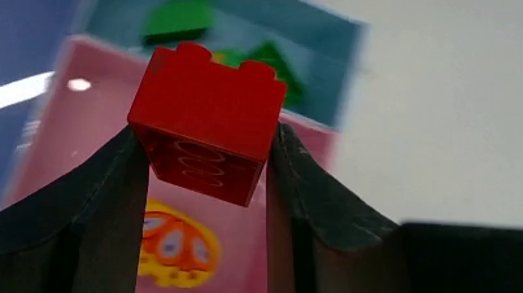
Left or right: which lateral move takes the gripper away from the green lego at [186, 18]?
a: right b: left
a
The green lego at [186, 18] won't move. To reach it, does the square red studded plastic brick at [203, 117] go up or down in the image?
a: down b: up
b
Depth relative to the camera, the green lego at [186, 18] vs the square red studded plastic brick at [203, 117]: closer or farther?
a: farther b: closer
a
